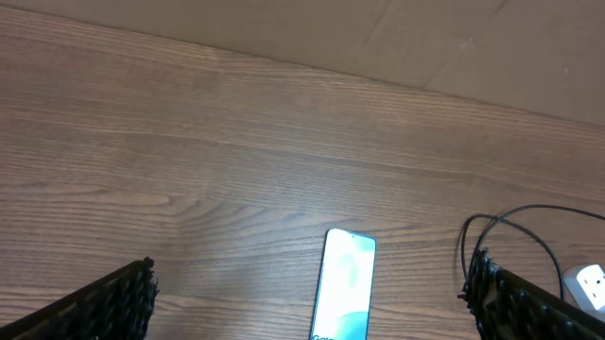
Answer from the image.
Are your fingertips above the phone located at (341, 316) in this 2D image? Yes.
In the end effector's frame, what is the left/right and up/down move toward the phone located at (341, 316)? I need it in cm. The sideways and vertical offset from the gripper's axis to the phone located at (341, 316) is 5.1 centimeters right and 28.2 centimeters down.
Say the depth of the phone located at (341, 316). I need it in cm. I'd say 40.7 centimeters.
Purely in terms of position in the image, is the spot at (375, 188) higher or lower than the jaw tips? The spot at (375, 188) is higher in the image.
